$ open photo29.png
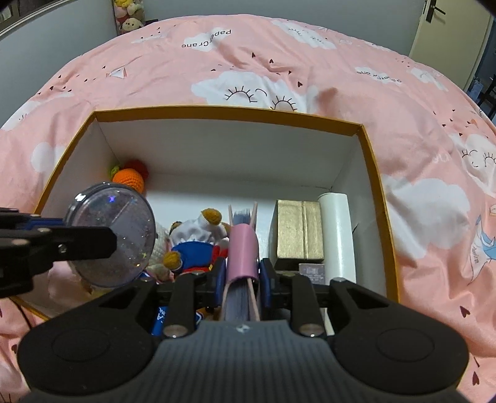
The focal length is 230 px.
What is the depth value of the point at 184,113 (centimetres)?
21.1

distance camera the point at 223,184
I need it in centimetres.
29.3

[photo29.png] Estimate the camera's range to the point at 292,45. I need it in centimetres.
55.3

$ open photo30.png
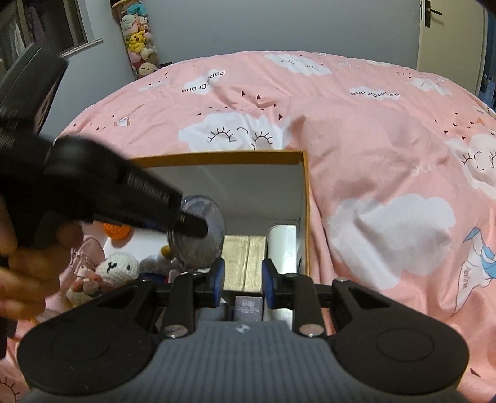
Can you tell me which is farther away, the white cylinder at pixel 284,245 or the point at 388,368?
white cylinder at pixel 284,245

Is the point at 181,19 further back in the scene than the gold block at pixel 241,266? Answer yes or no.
Yes.

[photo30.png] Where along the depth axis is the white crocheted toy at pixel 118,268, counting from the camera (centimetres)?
23.4

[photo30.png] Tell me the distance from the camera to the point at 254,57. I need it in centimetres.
71.8

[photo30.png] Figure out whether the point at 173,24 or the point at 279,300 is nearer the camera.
point at 279,300

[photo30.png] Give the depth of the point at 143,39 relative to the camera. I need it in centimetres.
150.4

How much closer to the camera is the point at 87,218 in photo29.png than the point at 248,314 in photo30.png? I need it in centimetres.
6.5

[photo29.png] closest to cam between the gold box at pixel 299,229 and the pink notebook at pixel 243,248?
pink notebook

